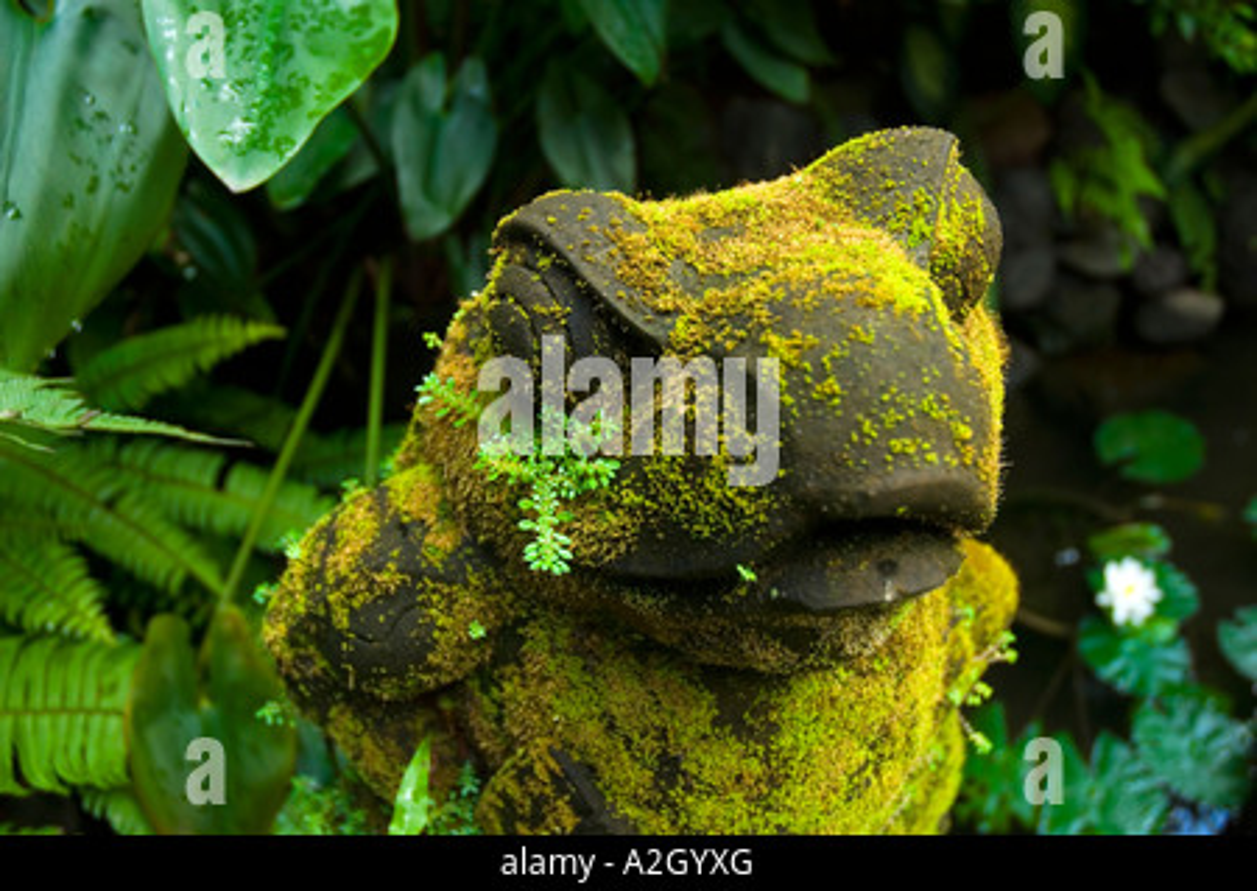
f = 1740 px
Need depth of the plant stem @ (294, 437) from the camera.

98.1 cm or so.

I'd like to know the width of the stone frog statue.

Around 30.3 cm, I'd say.

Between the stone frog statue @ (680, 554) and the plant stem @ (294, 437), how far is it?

The distance is about 44.4 cm.

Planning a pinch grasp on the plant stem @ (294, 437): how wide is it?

Just about 0.7 cm.

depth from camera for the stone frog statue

The depth is 58.9 cm.

